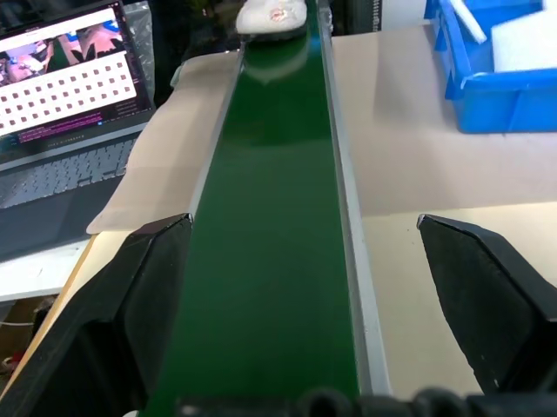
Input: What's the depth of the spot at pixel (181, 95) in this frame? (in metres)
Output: 0.442
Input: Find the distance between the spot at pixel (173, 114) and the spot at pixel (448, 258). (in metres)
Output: 0.388
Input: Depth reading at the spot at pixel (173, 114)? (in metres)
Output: 0.413
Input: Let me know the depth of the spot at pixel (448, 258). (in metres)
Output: 0.089
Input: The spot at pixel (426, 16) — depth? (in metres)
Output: 0.443
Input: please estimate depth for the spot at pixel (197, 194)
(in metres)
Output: 0.197
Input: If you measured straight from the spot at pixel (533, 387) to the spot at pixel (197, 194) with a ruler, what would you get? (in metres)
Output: 0.169
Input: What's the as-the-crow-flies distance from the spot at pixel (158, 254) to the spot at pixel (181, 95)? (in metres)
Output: 0.410
